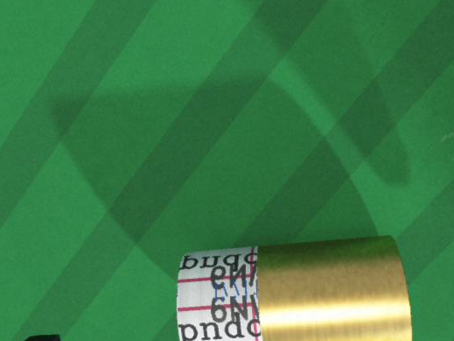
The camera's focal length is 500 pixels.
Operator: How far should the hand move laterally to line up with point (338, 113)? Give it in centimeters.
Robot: Right 1.5 cm.
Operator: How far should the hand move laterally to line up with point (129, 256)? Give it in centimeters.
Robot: Left 3.8 cm.
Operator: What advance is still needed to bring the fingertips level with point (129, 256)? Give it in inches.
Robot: 0.8 in.
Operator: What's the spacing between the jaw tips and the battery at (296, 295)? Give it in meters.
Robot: 0.015 m.
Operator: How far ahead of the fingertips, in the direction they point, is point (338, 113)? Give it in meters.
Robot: 0.020 m.
